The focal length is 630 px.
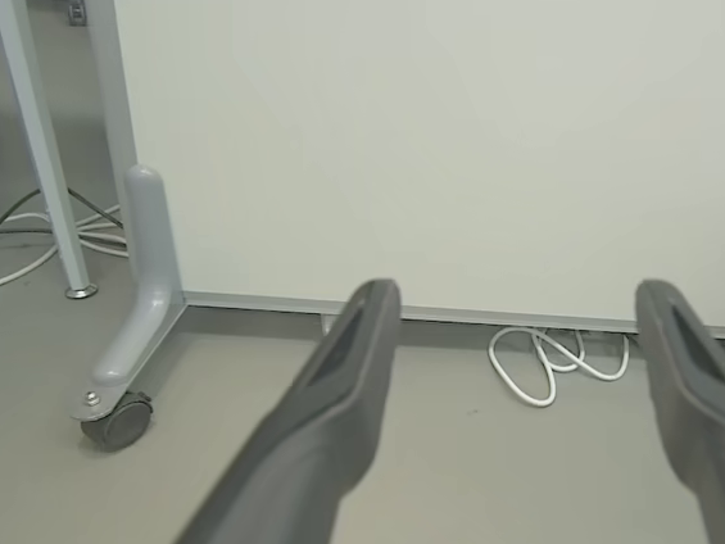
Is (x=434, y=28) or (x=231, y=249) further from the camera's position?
(x=231, y=249)

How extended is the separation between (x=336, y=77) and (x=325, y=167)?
0.342ft

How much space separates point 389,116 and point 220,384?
38.3 centimetres

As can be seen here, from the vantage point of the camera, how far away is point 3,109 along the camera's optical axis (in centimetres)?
160.8

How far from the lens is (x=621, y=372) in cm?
80.6

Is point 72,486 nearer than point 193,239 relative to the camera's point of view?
Yes

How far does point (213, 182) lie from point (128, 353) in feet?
0.676

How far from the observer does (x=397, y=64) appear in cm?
66.0

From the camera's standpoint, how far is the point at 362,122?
70.1cm

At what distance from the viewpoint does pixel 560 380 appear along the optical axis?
0.801 metres

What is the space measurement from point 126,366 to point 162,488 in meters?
0.137

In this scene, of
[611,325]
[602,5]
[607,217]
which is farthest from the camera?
[611,325]

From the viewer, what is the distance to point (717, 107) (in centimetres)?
61.4

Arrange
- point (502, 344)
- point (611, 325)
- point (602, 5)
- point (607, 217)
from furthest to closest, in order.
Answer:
point (502, 344) → point (611, 325) → point (607, 217) → point (602, 5)

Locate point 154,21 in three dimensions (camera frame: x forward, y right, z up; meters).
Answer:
(0.684, -0.200, 0.249)

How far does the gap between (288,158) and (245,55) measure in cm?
11.5

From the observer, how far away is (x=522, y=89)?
647 mm

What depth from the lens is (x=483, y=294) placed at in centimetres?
79.5

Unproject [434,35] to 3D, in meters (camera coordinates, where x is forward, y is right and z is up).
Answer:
(0.637, 0.071, 0.242)

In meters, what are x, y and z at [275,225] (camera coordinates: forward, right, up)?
(0.788, -0.097, 0.055)

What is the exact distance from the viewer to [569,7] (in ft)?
1.950

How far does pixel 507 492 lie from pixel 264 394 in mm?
315

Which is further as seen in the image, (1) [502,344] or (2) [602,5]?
(1) [502,344]
